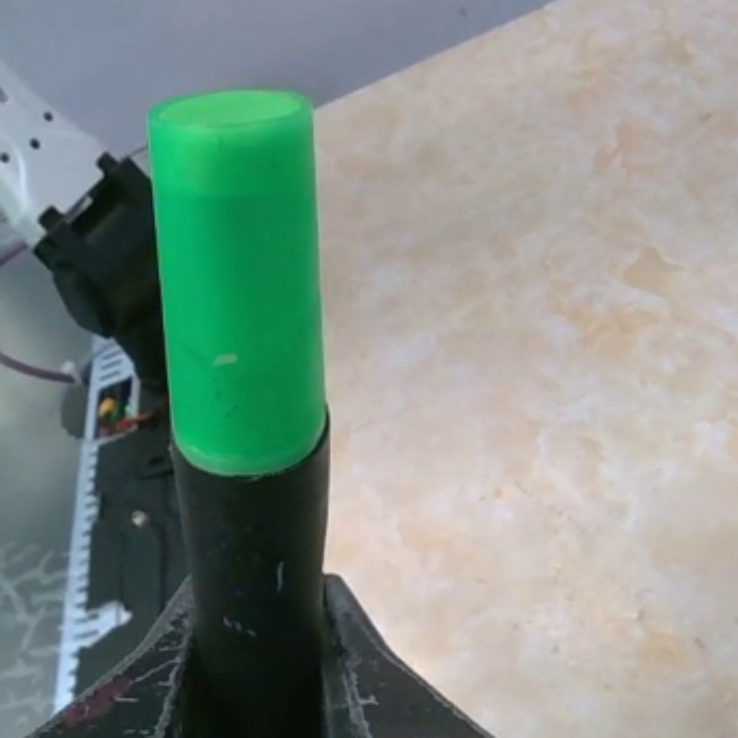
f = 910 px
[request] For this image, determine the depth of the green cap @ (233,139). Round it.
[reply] about 0.07 meters
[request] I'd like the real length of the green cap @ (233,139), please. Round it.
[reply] about 0.03 meters
